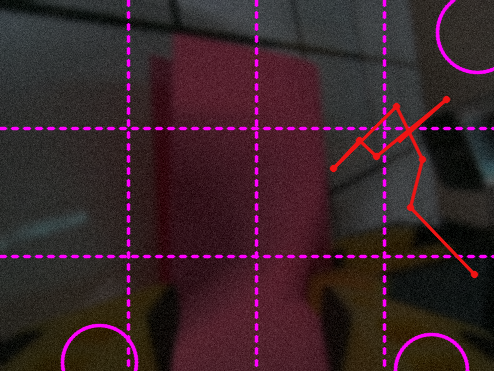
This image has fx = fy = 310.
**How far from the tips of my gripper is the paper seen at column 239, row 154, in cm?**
5.2

